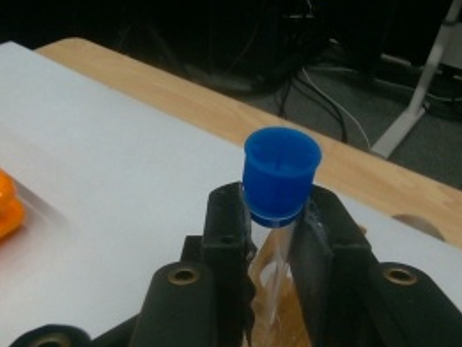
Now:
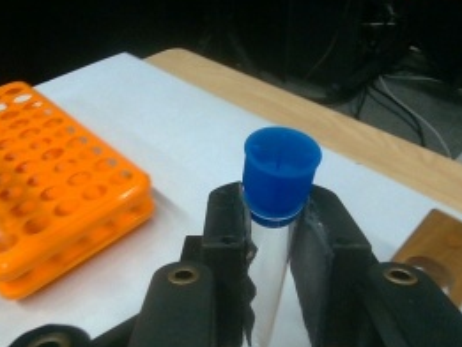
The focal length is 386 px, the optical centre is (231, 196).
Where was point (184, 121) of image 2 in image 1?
[73, 116]
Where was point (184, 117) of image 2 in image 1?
[74, 112]
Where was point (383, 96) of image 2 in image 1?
[306, 87]
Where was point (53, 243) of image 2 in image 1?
out of view
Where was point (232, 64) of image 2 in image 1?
[154, 56]
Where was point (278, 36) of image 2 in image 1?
[199, 27]
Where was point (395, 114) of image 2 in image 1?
[317, 104]
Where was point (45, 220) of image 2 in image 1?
out of view
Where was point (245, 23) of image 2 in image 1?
[164, 14]
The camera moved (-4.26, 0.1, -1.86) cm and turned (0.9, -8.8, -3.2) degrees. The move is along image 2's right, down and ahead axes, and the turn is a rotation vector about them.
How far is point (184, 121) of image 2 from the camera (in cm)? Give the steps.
In image 1: (73, 116)
Lens distortion: small
Corrected for the turn = (73, 116) rotated by (-0.9, 8.8, 3.2) degrees = (143, 119)
Disparity in x = 143 - 184 = -41 px
Pixels from centre = 143 - 231 = -88 px
Depth = (focal length * move right - pixels from centre * move ahead) / disparity = (386 * (-4.26) - (-88) * (-1.86)) / (-41) = (-1644.36 - 163.68) / (-41) = -1808.04 / (-41) = 44.1 cm
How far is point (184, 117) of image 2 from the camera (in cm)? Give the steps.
In image 1: (74, 112)
Lens distortion: small
Corrected for the turn = (74, 112) rotated by (-0.9, 8.8, 3.2) degrees = (144, 116)
Disparity in x = 144 - 184 = -40 px
Pixels from centre = 144 - 231 = -87 px
Depth = (focal length * move right - pixels from centre * move ahead) / disparity = (386 * (-4.26) - (-87) * (-1.86)) / (-40) = (-1644.36 - 161.82) / (-40) = -1806.18 / (-40) = 45.2 cm
